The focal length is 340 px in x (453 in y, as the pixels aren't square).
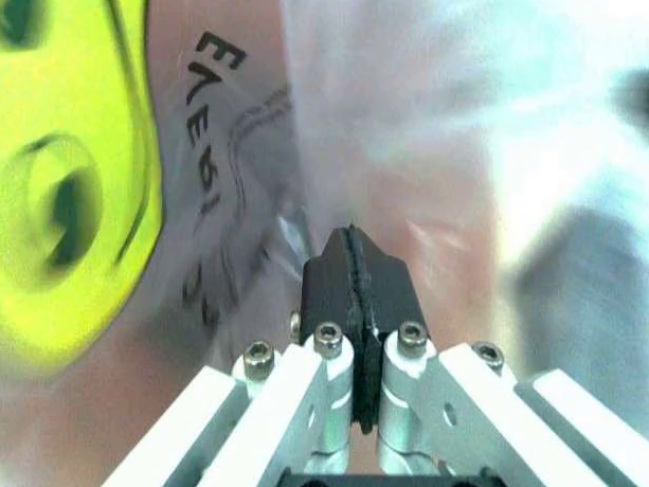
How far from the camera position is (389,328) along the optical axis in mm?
96

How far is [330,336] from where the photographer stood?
0.090 metres

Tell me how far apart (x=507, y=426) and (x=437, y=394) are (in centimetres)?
1.8

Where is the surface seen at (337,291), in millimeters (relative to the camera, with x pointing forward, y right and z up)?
(108, 4, -11)

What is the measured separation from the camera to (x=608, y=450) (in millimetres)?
61

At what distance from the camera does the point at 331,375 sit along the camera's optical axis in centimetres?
8.6

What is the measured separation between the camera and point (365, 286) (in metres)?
0.109

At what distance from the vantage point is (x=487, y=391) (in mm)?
67

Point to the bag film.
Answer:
[227,183]

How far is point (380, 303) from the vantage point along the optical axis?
0.104m

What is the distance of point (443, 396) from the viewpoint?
0.075 m

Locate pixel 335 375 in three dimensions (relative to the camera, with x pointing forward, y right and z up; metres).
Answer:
(0.085, 0.003, -0.025)
